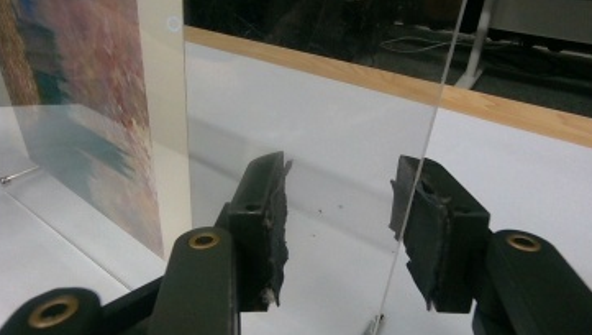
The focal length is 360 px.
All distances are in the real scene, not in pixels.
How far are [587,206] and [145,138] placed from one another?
303 mm

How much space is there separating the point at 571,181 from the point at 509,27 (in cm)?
151.4

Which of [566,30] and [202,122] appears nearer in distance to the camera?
[202,122]

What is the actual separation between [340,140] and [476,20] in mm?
2149

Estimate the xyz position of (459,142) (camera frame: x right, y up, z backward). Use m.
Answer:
(0.152, 0.024, -0.324)

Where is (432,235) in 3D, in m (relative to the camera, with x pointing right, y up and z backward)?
(0.030, -0.015, -0.079)

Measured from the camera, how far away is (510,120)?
37.6cm

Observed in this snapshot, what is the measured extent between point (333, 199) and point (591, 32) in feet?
5.883

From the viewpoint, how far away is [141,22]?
0.107 m

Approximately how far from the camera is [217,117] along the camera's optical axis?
0.334 feet

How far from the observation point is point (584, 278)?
216mm

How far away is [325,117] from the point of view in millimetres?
85

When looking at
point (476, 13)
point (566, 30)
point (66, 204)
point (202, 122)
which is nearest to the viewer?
point (202, 122)

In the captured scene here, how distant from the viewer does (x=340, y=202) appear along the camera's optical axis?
91 mm

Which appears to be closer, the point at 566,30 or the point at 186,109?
the point at 186,109

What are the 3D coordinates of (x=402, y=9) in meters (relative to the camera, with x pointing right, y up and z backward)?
(0.021, 0.031, -0.068)

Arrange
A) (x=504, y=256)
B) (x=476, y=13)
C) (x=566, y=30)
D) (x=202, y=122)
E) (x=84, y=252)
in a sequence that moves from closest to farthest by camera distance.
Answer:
1. (x=504, y=256)
2. (x=202, y=122)
3. (x=84, y=252)
4. (x=566, y=30)
5. (x=476, y=13)

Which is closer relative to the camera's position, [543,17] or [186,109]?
[186,109]

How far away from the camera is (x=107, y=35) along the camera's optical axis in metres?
0.127

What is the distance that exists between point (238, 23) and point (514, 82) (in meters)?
1.873

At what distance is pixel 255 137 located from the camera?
9.6 centimetres

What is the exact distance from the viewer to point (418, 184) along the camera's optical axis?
0.278ft
